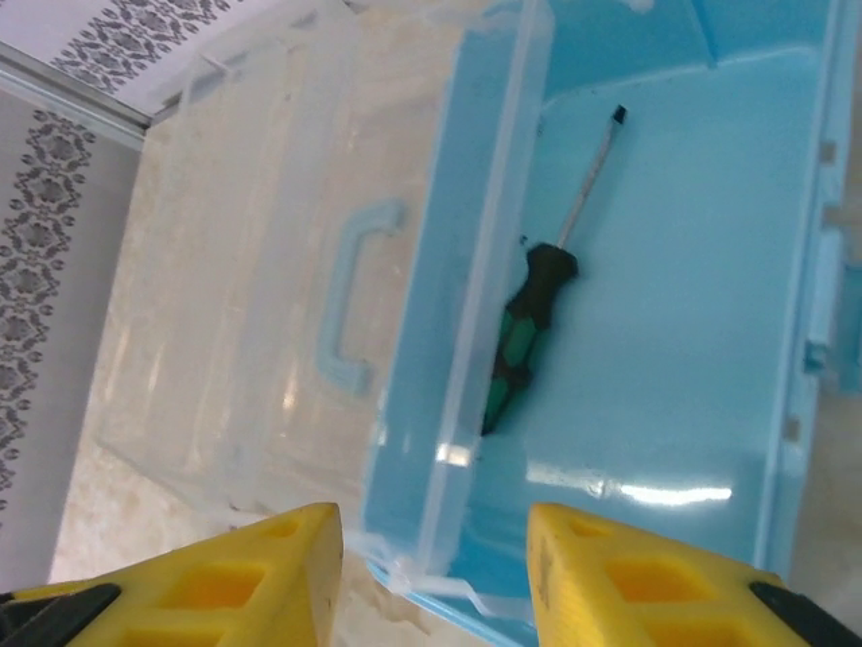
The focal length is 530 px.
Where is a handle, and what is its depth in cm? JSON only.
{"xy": [348, 374], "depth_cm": 35.9}
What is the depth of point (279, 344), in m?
0.413
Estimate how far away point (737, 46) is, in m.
0.236
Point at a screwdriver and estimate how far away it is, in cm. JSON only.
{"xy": [552, 266], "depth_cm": 25.5}
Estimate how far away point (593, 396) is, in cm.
25.1
